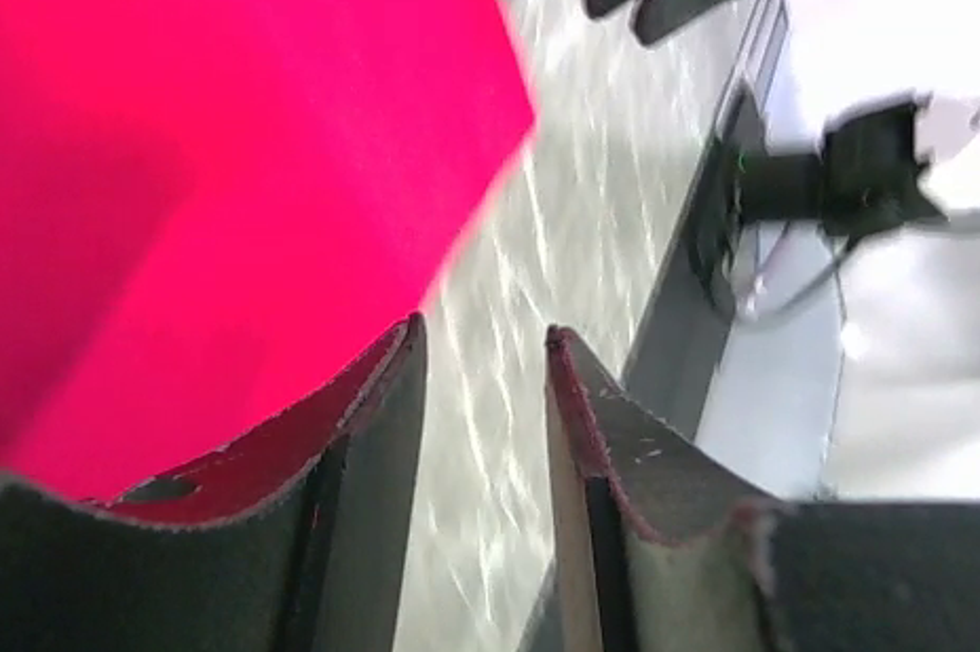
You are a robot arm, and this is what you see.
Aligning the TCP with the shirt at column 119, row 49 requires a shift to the left.
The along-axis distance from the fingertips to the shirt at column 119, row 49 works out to six centimetres.
